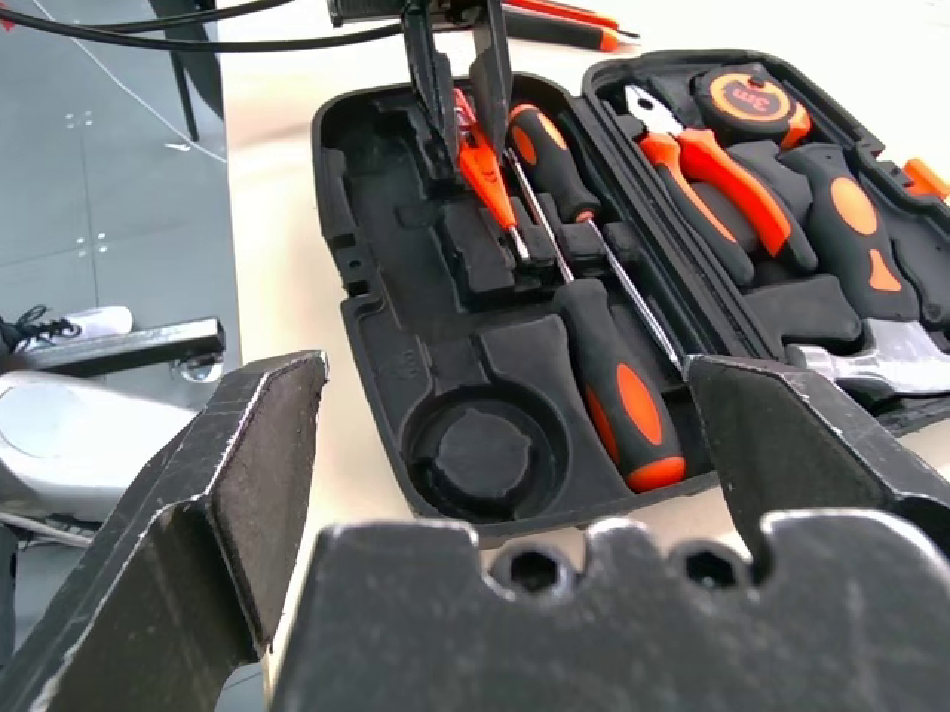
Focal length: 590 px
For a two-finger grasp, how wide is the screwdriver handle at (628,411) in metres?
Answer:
About 0.023 m
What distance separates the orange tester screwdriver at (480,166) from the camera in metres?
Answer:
About 0.268 m
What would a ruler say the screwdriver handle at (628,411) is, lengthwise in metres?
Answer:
About 0.087 m
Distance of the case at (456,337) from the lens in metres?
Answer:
About 0.246 m
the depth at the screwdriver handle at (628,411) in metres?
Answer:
About 0.211 m
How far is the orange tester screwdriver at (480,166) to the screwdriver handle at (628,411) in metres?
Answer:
About 0.131 m
